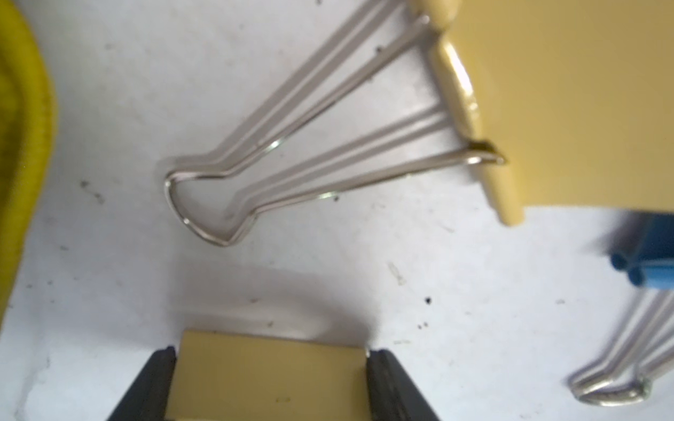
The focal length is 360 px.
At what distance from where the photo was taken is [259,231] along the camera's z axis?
0.256 feet

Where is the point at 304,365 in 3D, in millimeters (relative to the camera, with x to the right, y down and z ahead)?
(-9, 37, 97)

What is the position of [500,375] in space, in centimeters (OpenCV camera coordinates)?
(4.6, 4.5, 12.1)

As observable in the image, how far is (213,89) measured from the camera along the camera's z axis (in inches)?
2.27

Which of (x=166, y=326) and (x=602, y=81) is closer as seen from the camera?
(x=602, y=81)

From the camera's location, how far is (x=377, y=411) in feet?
0.306

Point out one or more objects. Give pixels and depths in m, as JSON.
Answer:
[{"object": "pale yellow binder clip", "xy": [267, 384], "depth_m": 0.091}]

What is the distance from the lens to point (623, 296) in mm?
102

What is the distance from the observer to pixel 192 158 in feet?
0.214

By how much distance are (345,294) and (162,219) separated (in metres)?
0.047

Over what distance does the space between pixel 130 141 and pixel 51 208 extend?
1.02 inches

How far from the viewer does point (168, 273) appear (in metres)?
0.083

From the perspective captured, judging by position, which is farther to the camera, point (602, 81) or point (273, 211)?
point (273, 211)

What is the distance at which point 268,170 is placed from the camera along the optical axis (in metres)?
0.069

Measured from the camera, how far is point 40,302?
3.36 inches

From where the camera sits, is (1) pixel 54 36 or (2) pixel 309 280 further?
(2) pixel 309 280

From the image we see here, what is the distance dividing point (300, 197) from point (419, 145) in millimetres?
24

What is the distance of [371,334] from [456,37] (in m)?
0.076
